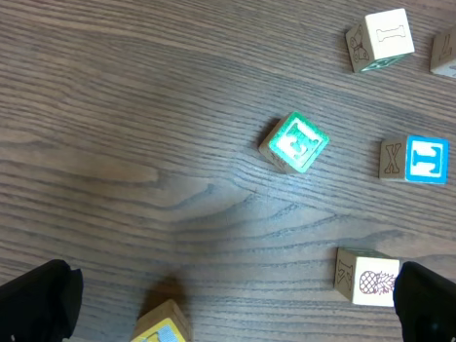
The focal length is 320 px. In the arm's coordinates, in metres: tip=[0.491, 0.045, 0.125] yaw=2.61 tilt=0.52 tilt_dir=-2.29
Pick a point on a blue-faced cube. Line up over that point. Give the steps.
Blue-faced cube: pixel (413, 155)
Where the gripper would land: (205, 226)
Offset right in the picture ≈ 0.136 m
Offset up in the picture ≈ 0.050 m
Picture right, in the arm's axes = (cos(yaw), sin(yaw)) = (cos(2.61), sin(2.61)) = (-0.862, 0.507)
Picture up, in the arm's axes = (-sin(yaw), cos(yaw)) = (-0.507, -0.862)
Move = offset right * picture right + offset up * picture up = 0.136 * (-0.862, 0.507) + 0.050 * (-0.507, -0.862) = (-0.143, 0.026) m
New position = tip + move = (0.491, 0.045) + (-0.143, 0.026) = (0.348, 0.071) m
Distance to move = sqrt((-0.143)^2 + 0.026^2) = 0.145 m
Lined up to begin with (within 0.02 m)? 0.145 >= 0.02, so no
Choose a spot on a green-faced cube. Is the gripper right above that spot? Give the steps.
Green-faced cube: pixel (294, 143)
Where the gripper would land: (205, 226)
Offset right in the picture ≈ 0.054 m
Offset up in the picture ≈ 0.056 m
Picture right, in the arm's axes = (cos(yaw), sin(yaw)) = (cos(2.61), sin(2.61)) = (-0.862, 0.507)
Picture up, in the arm's axes = (-sin(yaw), cos(yaw)) = (-0.507, -0.862)
Move = offset right * picture right + offset up * picture up = 0.054 * (-0.862, 0.507) + 0.056 * (-0.507, -0.862) = (-0.075, -0.021) m
New position = tip + move = (0.491, 0.045) + (-0.075, -0.021) = (0.416, 0.024) m
Distance to move = sqrt((-0.075)^2 + (-0.021)^2) = 0.078 m
Lined up (within 0.02 m)? 0.078 >= 0.02, so no
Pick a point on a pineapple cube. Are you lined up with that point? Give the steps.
Pineapple cube: pixel (367, 269)
Where the gripper would land: (205, 226)
Offset right in the picture ≈ 0.104 m
Offset up in the picture ≈ -0.023 m
Picture right, in the arm's axes = (cos(yaw), sin(yaw)) = (cos(2.61), sin(2.61)) = (-0.862, 0.507)
Picture up, in the arm's axes = (-sin(yaw), cos(yaw)) = (-0.507, -0.862)
Move = offset right * picture right + offset up * picture up = 0.104 * (-0.862, 0.507) + (-0.023) * (-0.507, -0.862) = (-0.078, 0.073) m
New position = tip + move = (0.491, 0.045) + (-0.078, 0.073) = (0.413, 0.118) m
Distance to move = sqrt((-0.078)^2 + 0.073^2) = 0.107 m
Lined up (within 0.02 m)? 0.107 >= 0.02, so no
